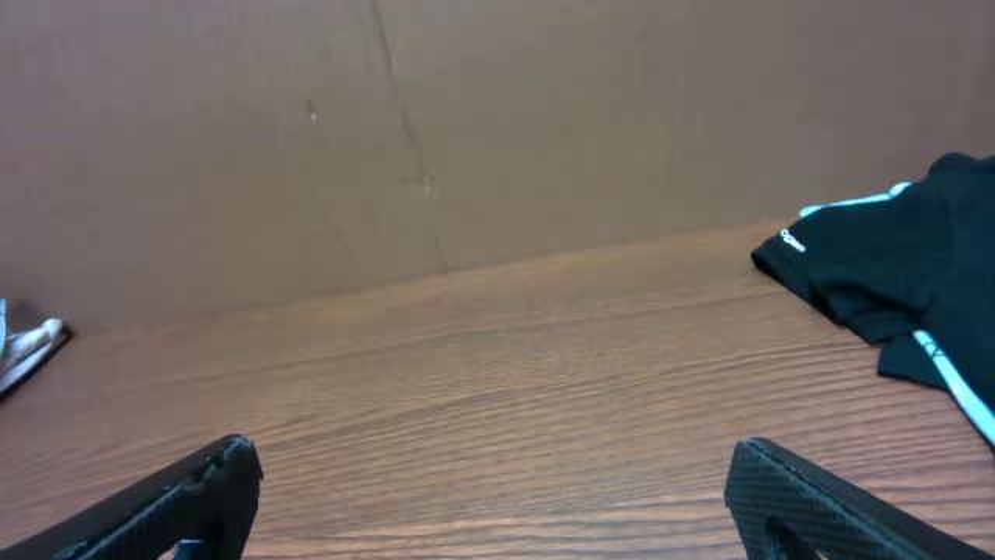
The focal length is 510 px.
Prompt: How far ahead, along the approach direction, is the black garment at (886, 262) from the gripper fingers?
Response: 294 mm

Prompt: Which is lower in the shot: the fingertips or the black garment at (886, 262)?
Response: the fingertips

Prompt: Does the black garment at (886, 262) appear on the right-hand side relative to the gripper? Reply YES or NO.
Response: YES

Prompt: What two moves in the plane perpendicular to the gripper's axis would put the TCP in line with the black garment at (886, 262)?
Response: right 308 mm, down 81 mm

